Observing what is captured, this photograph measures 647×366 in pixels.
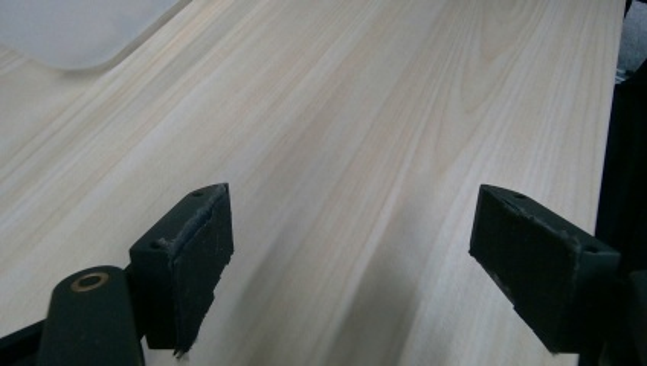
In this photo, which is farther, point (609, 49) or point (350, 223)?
point (609, 49)

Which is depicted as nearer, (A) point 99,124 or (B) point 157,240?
(B) point 157,240

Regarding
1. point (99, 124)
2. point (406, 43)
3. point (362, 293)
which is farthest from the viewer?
point (406, 43)

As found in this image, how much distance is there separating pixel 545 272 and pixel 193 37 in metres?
0.18

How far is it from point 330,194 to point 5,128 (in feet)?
0.46

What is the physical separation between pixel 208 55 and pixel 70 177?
8.4cm

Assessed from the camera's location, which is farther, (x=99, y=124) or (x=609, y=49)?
(x=609, y=49)

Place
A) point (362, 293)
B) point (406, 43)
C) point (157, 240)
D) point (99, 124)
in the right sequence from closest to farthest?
point (157, 240) < point (362, 293) < point (99, 124) < point (406, 43)

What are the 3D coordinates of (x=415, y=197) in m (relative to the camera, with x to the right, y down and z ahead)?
(0.039, 0.006, 0.141)

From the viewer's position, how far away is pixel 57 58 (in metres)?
0.15

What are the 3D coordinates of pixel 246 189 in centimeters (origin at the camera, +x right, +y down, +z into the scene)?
(-3.2, 0.3, 13.7)

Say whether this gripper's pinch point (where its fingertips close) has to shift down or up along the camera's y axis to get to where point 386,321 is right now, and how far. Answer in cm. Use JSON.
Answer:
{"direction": "down", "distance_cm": 4.2}

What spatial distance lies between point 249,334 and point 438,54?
167 millimetres

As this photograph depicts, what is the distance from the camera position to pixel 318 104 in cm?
16.0

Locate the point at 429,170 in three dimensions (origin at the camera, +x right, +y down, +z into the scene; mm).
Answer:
(47, -6, 148)

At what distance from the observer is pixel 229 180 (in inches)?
5.43

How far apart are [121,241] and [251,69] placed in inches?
3.87

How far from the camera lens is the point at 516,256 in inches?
3.06

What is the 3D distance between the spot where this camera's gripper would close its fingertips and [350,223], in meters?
0.02

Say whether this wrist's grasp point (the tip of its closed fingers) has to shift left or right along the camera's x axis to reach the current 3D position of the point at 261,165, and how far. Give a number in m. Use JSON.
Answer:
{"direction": "left", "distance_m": 0.036}

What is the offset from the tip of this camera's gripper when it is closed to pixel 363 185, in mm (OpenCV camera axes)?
(8, -7, 28)

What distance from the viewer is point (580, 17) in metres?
0.21

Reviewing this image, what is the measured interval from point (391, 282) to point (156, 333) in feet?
0.27

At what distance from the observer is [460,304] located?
0.12 meters

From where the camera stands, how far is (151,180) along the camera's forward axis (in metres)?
0.14

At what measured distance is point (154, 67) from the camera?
161mm

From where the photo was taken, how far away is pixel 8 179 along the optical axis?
130 millimetres
